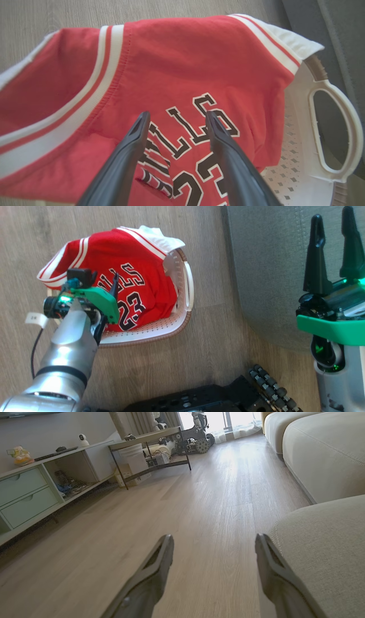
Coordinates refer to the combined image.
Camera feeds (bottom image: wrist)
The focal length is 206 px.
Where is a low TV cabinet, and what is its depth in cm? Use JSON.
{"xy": [21, 491], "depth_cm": 134.6}
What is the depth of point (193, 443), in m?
2.99
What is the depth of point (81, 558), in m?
1.10
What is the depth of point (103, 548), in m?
1.13
